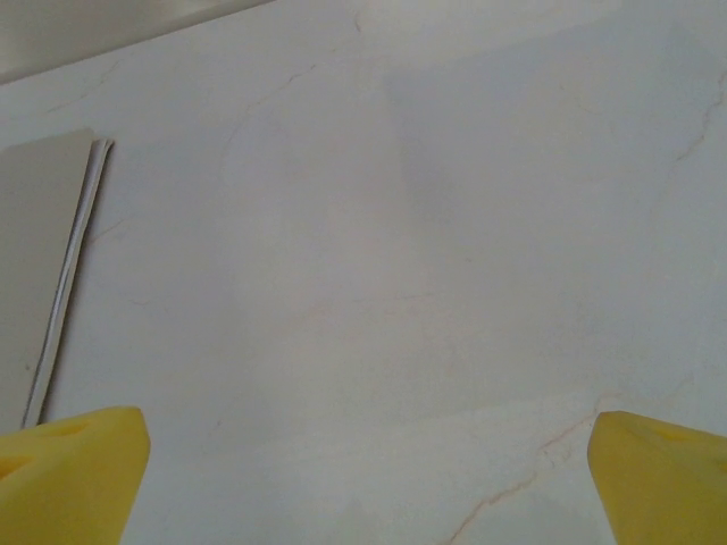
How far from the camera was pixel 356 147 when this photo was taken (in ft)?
0.84

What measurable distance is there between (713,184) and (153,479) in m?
0.27

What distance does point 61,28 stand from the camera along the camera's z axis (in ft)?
1.33

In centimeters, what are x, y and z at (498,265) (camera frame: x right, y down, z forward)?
(6.0, -0.3, 19.5)

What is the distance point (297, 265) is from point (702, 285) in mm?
171

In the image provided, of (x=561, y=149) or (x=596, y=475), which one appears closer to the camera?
(x=596, y=475)

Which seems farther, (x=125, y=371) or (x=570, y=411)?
(x=125, y=371)

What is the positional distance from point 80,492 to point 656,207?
8.73 inches

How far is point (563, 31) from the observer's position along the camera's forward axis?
0.27 m

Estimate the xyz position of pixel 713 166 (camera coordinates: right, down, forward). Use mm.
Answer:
(157, -47, 197)

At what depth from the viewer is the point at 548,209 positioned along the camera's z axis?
204 mm

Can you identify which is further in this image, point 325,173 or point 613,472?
point 325,173

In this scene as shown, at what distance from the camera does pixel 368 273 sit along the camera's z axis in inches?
8.19

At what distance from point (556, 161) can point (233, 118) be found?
205 mm

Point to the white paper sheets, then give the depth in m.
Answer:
(70, 267), 0.255 m

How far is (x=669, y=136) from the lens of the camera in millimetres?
211

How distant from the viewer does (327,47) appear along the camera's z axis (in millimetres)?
321

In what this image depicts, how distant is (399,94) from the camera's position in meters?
0.27
